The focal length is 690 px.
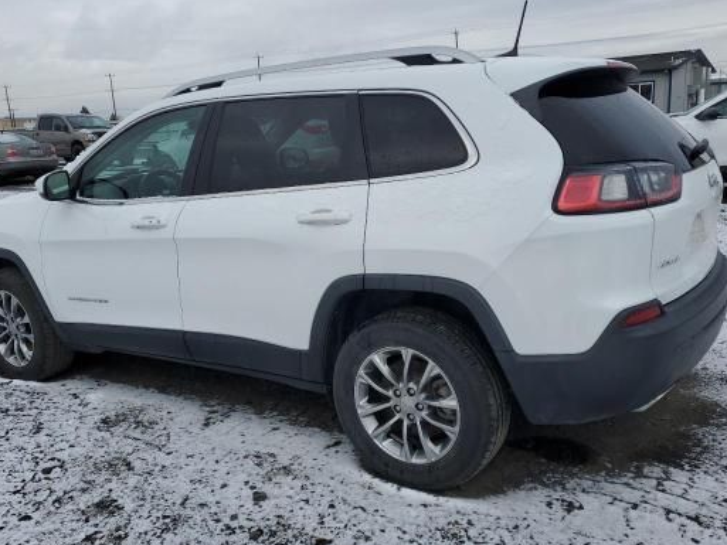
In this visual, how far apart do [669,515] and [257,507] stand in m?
1.65

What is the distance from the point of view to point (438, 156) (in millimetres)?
2798

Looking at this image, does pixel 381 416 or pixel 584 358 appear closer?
pixel 584 358

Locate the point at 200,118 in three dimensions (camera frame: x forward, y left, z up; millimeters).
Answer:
(3581, 847, 801)

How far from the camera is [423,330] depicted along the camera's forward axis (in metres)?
2.78

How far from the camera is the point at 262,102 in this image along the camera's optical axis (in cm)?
339

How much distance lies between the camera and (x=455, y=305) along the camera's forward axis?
9.27ft

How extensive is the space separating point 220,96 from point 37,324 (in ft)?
6.38

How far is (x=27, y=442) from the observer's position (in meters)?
3.53

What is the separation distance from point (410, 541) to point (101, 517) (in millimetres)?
1285

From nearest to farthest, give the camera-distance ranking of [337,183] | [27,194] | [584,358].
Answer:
[584,358] → [337,183] → [27,194]

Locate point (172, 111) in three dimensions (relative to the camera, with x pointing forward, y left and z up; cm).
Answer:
(372, 103, 87)

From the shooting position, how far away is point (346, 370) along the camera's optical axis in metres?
3.02

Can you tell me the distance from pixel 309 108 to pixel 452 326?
4.05 feet

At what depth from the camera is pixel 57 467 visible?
325cm

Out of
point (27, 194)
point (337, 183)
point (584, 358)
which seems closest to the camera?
point (584, 358)

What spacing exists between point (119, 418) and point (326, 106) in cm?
208

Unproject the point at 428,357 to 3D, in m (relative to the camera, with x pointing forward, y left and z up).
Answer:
(2.79, -0.26, -0.35)

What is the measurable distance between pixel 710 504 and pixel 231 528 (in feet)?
6.28

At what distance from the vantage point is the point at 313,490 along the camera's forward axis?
9.77ft

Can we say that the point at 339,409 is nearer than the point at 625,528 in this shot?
No

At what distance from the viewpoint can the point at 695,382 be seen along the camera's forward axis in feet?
13.0

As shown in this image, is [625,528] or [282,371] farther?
[282,371]
